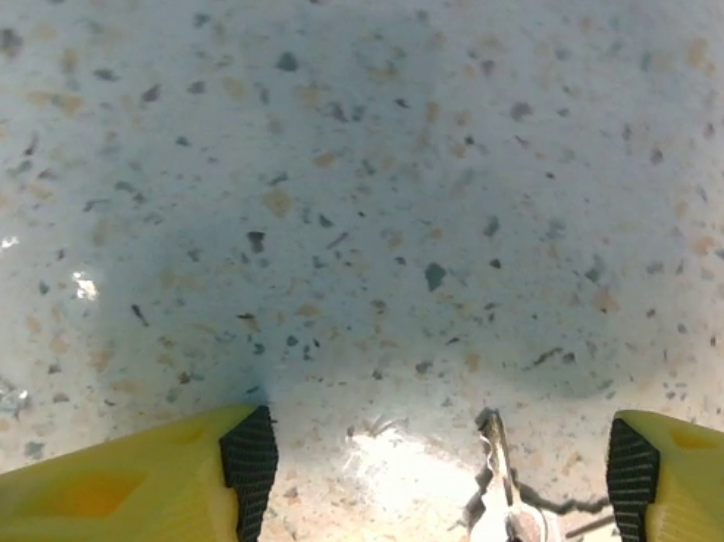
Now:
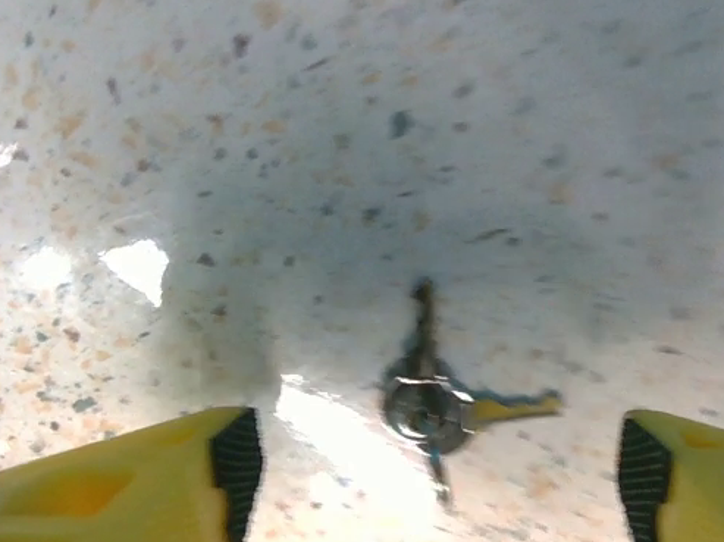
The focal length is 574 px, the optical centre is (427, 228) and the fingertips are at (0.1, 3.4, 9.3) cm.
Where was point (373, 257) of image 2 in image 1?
[433, 407]
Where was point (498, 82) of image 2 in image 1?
[523, 212]
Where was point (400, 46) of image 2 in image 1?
[416, 202]
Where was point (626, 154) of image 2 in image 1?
[663, 248]
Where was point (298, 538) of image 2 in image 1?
out of view
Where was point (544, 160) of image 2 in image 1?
[584, 274]
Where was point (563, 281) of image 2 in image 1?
[624, 381]
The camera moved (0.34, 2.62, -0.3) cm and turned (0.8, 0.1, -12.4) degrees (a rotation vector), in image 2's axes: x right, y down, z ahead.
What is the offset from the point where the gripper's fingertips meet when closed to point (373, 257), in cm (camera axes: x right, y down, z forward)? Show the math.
Same point in image 1: (433, 407)
Lens distortion: small
With the camera's turn undone = (433, 407) rotated by (-0.8, -0.1, 12.4) degrees = (392, 413)
Disparity in y = 413 − 257 = 156 px
Pixels from centre = 413 − 228 = 185 px
Depth = (focal length × move down − pixels from centre × move ahead) / disparity = (574 × 2.62 − 185 × (-0.3)) / 156 = (1503.88 − (-55.5)) / 156 = 1559.38 / 156 = 10.0 cm
Right of the camera = (x − centre x) × depth / focal length = (373 − 427) × 10.0 / 574 = -0.9 cm
Down from the camera = (y − centre y) × depth / focal length = (257 − 228) × 10.0 / 574 = 0.5 cm
Offset = (right, down, depth) − fingertips = (-0.9, 0.5, 10.0) − (0.1, 3.4, 9.3) = (-1.0, -2.9, 0.7) cm
Between the fingers? no
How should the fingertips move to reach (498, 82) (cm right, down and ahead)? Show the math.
Same point in image 1: (523, 212)
Lens distortion: small
With the camera's turn undone = (523, 212) rotated by (-0.8, -0.1, 12.4) degrees = (522, 241)
Disparity in y = 241 − 82 = 159 px
Pixels from centre = 241 − 228 = 13 px
Depth = (focal length × move down − pixels from centre × move ahead) / disparity = (574 × 2.62 − 13 × (-0.3)) / 159 = (1503.88 − (-3.9)) / 159 = 1507.78 / 159 = 9.5 cm
Right of the camera = (x − centre x) × depth / focal length = (498 − 427) × 9.5 / 574 = 1.2 cm
Down from the camera = (y − centre y) × depth / focal length = (82 − 228) × 9.5 / 574 = -2.4 cm
Offset = (right, down, depth) − fingertips = (1.2, -2.4, 9.5) − (0.1, 3.4, 9.3) = (1.1, -5.8, 0.2) cm
Between the fingers? no
